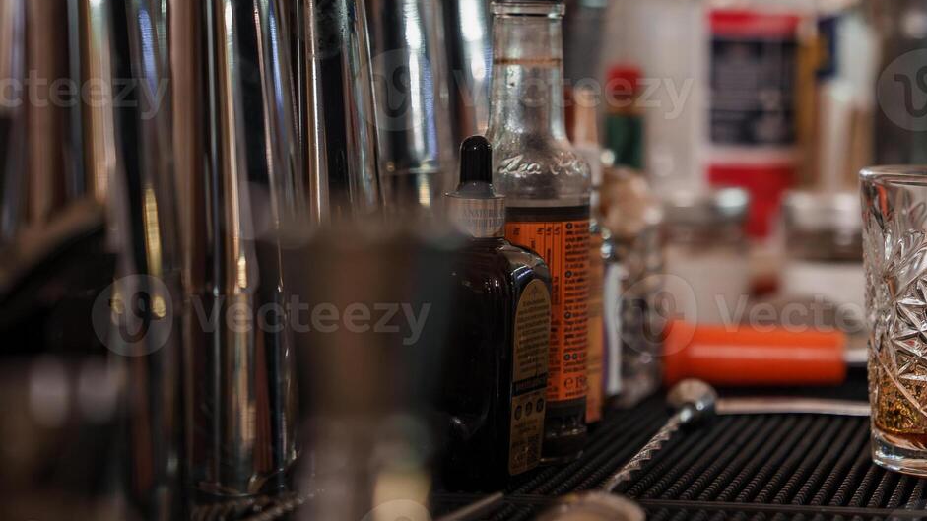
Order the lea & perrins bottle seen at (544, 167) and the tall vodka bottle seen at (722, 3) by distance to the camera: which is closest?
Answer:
lea & perrins bottle
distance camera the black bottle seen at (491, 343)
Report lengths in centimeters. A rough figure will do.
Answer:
73
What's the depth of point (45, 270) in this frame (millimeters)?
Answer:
609
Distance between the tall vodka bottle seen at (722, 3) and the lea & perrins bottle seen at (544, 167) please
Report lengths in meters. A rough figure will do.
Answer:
0.47
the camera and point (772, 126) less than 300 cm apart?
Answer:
Yes.
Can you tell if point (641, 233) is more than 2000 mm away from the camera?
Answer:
No.
